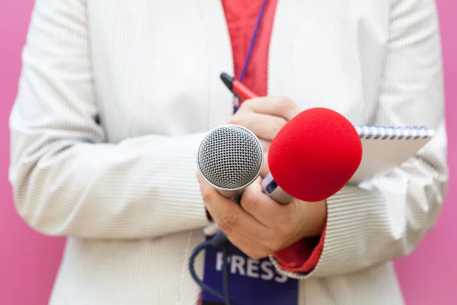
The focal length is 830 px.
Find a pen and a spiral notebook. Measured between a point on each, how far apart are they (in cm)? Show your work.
Pen: at (237, 88), depth ≈ 90.1 cm
Spiral notebook: at (388, 148), depth ≈ 77.9 cm
Offset across the image ≈ 15.4 cm
Depth offset = 90.1 − 77.9 = 12.2 cm
Distance = √(offset across the image² + depth offset²) = √(15.4² + 12.2²) = 19.6 cm
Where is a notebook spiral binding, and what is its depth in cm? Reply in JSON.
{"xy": [392, 132], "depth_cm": 73.0}
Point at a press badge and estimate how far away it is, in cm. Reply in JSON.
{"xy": [247, 280], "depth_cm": 90.7}
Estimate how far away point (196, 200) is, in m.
0.877
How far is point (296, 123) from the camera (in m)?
0.606
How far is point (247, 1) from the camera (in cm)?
99.3
